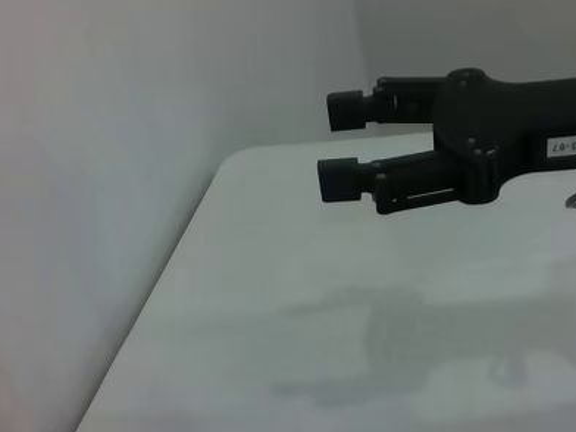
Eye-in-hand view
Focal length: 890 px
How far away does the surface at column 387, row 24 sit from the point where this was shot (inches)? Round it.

It's about 39 in away.

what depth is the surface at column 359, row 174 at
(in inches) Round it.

Estimated at 13 in.

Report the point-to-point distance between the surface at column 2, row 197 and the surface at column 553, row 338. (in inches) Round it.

Close to 12 in.

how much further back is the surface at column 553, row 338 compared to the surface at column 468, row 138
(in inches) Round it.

6 in more distance.

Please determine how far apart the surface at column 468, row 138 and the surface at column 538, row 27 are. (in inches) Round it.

27 in

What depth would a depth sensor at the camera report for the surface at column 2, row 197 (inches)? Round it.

I'd say 18 in.

